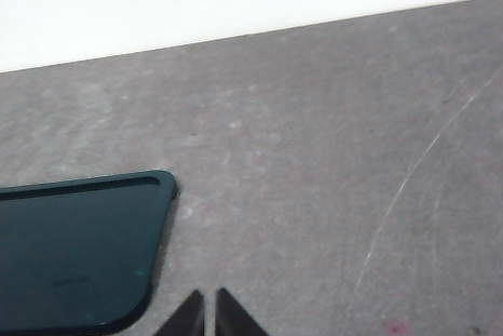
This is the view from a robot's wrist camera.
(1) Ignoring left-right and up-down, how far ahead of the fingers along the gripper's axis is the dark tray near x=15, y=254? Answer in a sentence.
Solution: The along-axis distance from the fingertips to the dark tray near x=15, y=254 works out to 20.6 centimetres.
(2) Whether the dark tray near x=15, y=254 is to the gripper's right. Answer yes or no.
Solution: No.
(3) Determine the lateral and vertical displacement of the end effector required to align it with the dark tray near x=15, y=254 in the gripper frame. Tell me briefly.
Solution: Move 13.8 centimetres to the left and 9.9 centimetres down.
